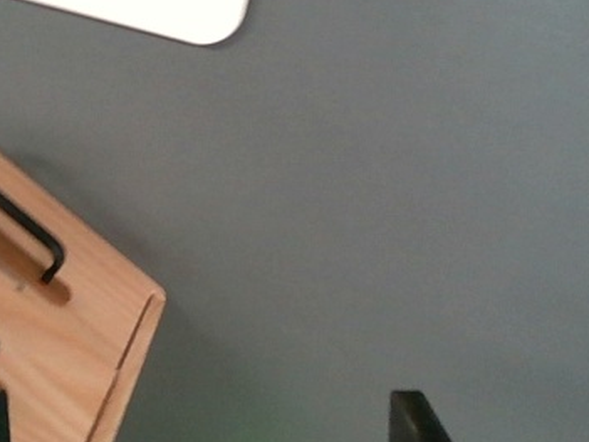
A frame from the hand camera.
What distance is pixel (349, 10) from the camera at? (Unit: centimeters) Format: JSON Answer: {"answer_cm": 55.0}
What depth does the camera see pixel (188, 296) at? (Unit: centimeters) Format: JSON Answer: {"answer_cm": 63.9}
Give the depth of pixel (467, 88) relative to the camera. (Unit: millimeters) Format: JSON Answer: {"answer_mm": 576}
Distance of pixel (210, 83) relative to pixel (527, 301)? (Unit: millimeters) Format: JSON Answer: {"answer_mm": 367}
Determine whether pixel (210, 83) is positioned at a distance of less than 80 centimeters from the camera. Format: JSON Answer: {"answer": true}
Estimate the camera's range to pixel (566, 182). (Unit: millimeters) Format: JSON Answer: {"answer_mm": 608}
